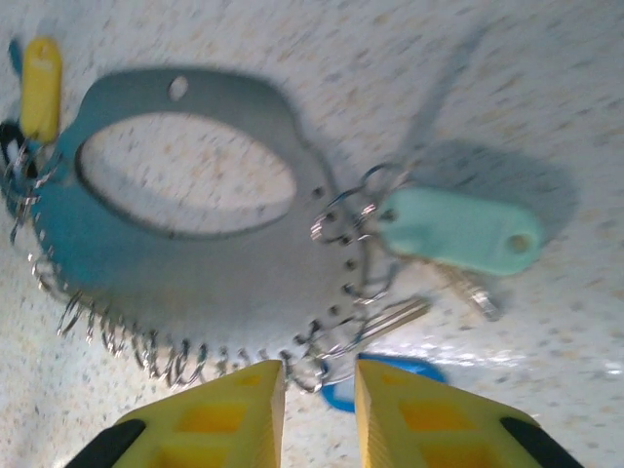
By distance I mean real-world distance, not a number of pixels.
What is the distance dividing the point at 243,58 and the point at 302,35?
0.081 feet

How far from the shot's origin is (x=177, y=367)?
18.1cm

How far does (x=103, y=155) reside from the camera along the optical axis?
0.582 feet

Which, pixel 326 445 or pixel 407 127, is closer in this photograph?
pixel 407 127

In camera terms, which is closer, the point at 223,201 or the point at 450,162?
the point at 450,162

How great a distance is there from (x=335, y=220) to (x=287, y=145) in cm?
3.3

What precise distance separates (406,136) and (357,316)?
66mm

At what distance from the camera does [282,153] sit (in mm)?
142

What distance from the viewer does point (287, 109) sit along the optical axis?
13.8cm

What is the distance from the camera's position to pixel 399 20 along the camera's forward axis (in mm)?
119

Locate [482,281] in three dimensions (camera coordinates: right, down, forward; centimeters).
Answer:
(5.4, 1.4, 12.2)

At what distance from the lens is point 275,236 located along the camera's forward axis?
0.148m

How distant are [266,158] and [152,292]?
85 mm

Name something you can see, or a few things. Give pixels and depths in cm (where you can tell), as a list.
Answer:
- keys (389, 317): 13.6 cm
- blue tag (415, 368)
- mint-green tag (458, 230): 11.8 cm
- small ring (315, 363)

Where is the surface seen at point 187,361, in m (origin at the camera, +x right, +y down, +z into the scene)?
(-0.059, 0.058, 0.177)

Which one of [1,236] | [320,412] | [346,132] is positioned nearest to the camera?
[346,132]

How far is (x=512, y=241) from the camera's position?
0.374 ft

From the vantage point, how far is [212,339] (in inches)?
6.69
